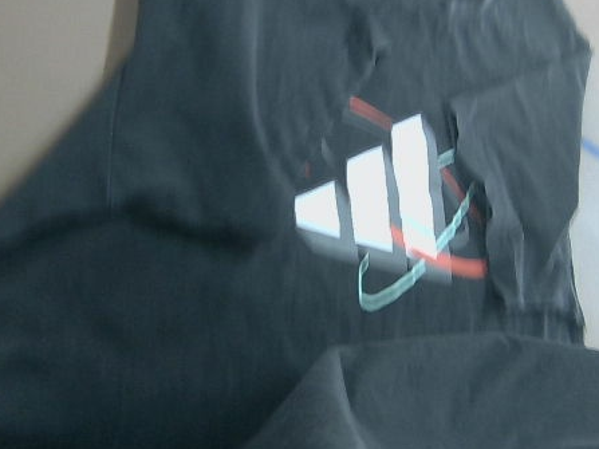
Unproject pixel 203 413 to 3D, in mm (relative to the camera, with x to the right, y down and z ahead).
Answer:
(-54, 107, 353)

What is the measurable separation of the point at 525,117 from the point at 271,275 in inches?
11.75

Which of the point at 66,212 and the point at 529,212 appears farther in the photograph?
the point at 529,212

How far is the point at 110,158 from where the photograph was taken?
321 millimetres

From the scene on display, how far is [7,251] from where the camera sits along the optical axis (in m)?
0.292

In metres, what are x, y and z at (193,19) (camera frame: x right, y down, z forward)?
(-0.059, -0.115, 0.348)

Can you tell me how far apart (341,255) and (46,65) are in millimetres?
213

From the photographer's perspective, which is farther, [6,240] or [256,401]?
[256,401]

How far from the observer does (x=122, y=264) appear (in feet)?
1.075

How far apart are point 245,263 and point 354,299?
9.3 cm

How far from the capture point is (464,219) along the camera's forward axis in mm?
500

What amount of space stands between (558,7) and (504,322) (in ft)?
0.953

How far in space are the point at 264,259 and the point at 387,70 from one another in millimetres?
171

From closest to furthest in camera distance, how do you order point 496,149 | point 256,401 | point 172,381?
1. point 172,381
2. point 256,401
3. point 496,149

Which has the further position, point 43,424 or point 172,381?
point 172,381

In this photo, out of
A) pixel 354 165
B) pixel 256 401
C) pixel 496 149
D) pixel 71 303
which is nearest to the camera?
pixel 71 303

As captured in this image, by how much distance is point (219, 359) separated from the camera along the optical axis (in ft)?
1.176

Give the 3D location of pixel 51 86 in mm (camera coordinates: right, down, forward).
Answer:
(-123, -68, 310)

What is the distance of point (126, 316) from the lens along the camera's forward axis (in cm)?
32.9

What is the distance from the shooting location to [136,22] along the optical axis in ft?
1.092

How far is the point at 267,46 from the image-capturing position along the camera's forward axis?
1.247 feet

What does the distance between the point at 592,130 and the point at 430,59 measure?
256 mm

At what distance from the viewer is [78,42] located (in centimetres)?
31.7
